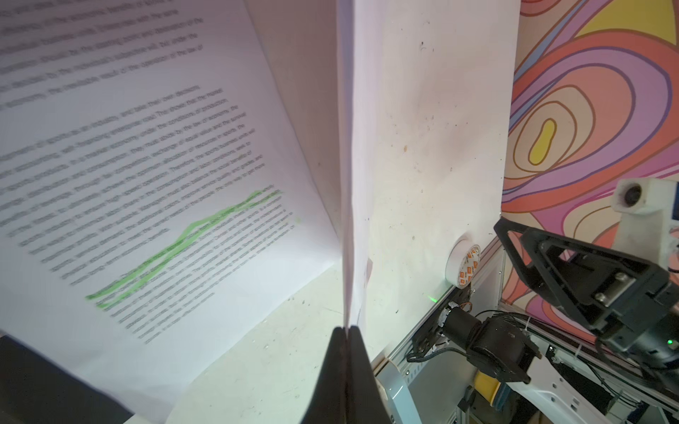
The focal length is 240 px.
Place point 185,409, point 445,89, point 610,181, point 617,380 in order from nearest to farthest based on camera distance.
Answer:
point 185,409 < point 445,89 < point 610,181 < point 617,380

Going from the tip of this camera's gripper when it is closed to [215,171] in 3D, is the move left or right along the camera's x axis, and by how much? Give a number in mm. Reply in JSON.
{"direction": "left", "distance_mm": 96}

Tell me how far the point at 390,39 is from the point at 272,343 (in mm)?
331

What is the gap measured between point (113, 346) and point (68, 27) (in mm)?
188

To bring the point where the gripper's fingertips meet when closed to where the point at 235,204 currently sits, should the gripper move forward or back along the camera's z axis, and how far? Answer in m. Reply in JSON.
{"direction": "forward", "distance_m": 0.102}

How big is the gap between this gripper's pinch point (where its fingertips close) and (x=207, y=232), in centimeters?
14.5

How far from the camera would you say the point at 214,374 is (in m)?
0.22

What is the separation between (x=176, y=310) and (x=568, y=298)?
0.33 meters

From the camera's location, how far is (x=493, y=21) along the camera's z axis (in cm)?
35.9

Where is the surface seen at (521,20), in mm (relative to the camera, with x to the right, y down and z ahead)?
(344, -335, 450)

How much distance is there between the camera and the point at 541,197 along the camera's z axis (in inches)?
21.50

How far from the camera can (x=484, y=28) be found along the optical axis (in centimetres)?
34.9

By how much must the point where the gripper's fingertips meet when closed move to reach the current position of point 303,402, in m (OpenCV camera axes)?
(-0.048, 0.189, 0.217)

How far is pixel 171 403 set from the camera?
0.674 ft

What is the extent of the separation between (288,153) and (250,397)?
0.25m

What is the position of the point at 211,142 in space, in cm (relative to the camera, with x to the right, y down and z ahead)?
(-9.6, -4.6, 17.5)

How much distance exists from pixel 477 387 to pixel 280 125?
97.3cm

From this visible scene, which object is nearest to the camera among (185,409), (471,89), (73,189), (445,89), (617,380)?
(73,189)

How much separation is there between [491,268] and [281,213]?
62.4 centimetres

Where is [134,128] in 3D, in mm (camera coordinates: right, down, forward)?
(-130, -47, 148)

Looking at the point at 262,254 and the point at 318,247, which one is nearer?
the point at 262,254

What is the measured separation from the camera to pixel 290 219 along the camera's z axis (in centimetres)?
23.1

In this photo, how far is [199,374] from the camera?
0.21m

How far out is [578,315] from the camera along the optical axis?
19.9 cm

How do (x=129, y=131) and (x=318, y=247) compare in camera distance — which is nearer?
(x=129, y=131)

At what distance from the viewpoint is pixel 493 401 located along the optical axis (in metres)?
0.72

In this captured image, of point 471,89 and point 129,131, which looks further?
point 471,89
